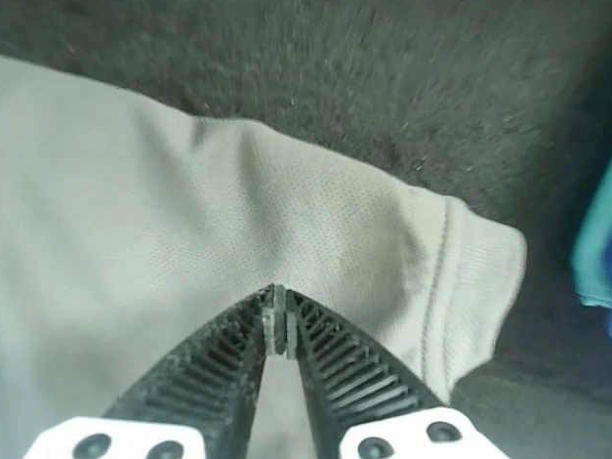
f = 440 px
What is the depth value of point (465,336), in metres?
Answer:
0.157 metres
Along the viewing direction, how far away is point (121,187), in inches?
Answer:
6.1 inches
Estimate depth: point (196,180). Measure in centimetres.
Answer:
15.2 centimetres
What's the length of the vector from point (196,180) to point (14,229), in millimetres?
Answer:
66 millimetres
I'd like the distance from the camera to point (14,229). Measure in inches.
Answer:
6.1 inches
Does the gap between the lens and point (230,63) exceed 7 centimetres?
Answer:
yes
